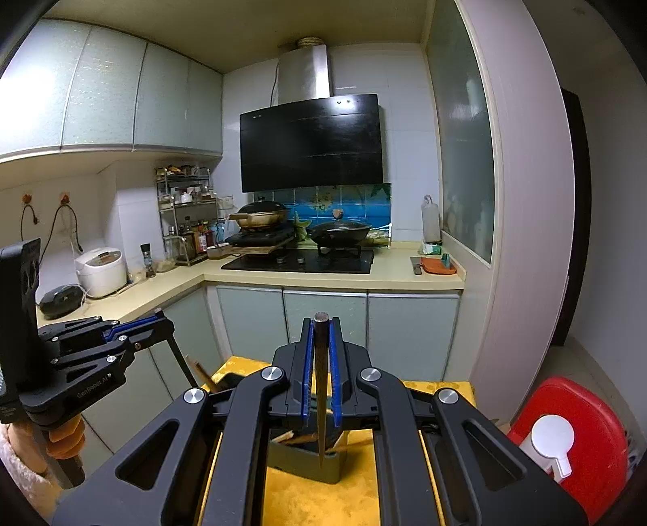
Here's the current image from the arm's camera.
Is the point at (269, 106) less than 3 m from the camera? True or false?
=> True
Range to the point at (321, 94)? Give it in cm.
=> 120 cm
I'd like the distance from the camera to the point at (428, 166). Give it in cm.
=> 126 cm
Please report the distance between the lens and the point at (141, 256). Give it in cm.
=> 112 cm
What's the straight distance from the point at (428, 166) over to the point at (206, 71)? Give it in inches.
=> 63 in
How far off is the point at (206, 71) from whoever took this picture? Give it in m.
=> 1.17 m
